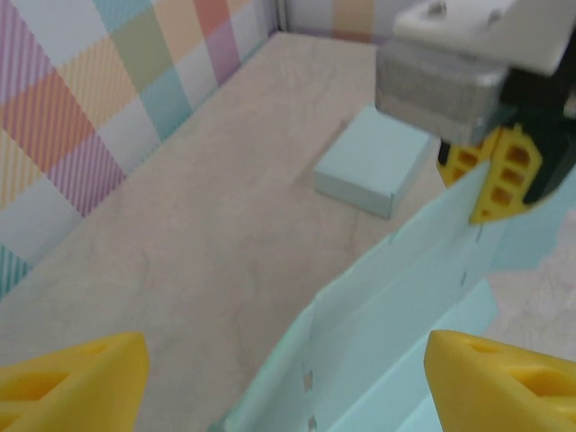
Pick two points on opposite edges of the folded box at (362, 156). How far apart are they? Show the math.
Real span ≈ 10.8 cm
Endpoints: (335, 141), (410, 183)
Apparent span = √((410 − 335)² + (183 − 141)²) = 86 px
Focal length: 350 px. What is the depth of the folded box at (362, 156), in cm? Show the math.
Distance from the camera = focal length × real span ÷ apparent span = 350 × 10.8 ÷ 86 = 44.0 cm
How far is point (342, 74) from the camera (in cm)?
63.5
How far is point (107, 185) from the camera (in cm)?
51.2
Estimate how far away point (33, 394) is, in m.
0.072
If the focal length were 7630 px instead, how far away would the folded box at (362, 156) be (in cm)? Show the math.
Distance from the camera = focal length × real span ÷ apparent span = 7630 × 10.8 ÷ 86 = 958.2 cm
